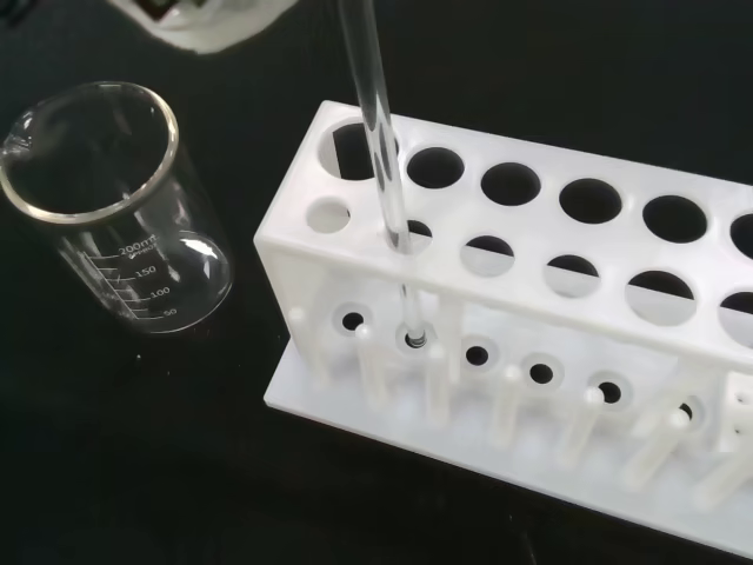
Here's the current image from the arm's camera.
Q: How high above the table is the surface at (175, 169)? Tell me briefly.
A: It's 9.1 cm up.
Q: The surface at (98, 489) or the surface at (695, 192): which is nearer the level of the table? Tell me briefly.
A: It's the surface at (98, 489).
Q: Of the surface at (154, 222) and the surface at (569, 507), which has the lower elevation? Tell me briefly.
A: The surface at (569, 507) is lower.
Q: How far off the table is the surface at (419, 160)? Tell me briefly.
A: Its height is 8.0 cm.
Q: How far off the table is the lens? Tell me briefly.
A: The camera is at 29.6 cm.
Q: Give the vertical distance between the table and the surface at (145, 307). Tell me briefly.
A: Its height is 2.9 cm.
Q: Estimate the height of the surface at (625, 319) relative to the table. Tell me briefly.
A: It's 9.0 cm up.
